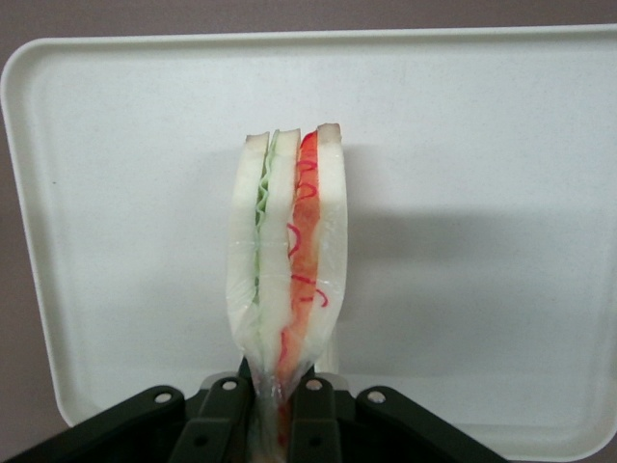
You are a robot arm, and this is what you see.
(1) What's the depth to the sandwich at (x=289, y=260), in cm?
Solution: around 13.5cm
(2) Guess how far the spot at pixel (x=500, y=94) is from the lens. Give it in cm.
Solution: around 21.2cm
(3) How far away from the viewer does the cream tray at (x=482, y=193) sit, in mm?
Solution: around 224mm
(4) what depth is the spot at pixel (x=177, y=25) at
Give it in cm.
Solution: around 21.4cm
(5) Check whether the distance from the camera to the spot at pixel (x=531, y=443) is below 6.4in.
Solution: no
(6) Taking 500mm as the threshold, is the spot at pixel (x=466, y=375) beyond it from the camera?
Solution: no
